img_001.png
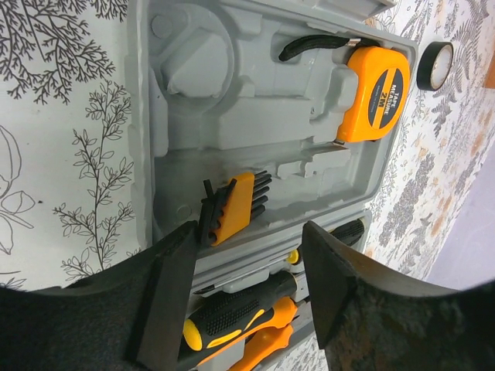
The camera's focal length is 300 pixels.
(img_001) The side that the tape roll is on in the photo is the right.
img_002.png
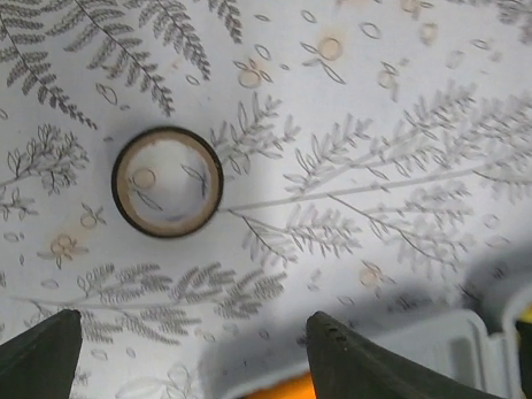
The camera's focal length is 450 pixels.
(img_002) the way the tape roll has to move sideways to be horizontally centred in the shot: right.
